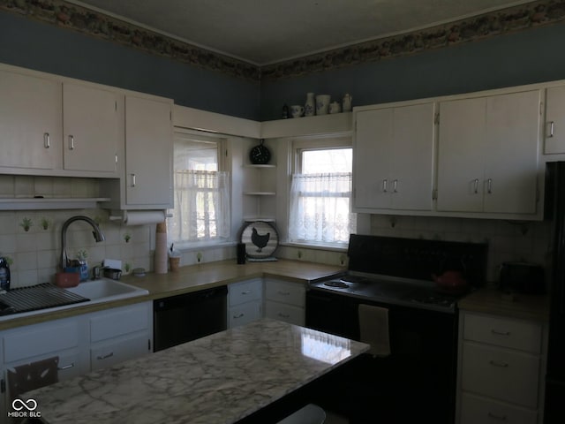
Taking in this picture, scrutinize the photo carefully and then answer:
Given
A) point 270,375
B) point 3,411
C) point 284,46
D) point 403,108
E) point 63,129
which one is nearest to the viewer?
point 270,375

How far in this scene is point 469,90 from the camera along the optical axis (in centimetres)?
307

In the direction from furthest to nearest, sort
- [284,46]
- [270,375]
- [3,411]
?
[284,46] → [3,411] → [270,375]

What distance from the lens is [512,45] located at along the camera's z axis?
2.90 m

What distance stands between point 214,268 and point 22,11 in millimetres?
2208

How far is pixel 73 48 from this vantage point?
289 cm

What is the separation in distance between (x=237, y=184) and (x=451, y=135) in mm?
1961

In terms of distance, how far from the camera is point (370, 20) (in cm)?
314

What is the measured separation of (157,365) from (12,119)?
1.68 meters

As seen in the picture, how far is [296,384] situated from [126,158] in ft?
6.75

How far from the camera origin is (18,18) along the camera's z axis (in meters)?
2.63

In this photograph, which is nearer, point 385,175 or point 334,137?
point 385,175

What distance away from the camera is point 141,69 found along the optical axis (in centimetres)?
329

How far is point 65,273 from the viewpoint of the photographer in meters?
2.74

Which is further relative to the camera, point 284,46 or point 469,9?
point 284,46

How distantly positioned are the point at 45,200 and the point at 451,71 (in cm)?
289

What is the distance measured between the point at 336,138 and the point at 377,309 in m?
1.59

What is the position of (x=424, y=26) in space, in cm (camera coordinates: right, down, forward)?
(107, -139, 322)

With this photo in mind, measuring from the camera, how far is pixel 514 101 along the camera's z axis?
2.62 m

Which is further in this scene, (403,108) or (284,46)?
(284,46)

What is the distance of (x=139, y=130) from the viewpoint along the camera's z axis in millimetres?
2945

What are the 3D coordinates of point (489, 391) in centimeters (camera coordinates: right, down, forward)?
(119, 103, 245)

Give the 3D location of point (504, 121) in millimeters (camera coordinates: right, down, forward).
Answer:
(1373, -560, 2648)
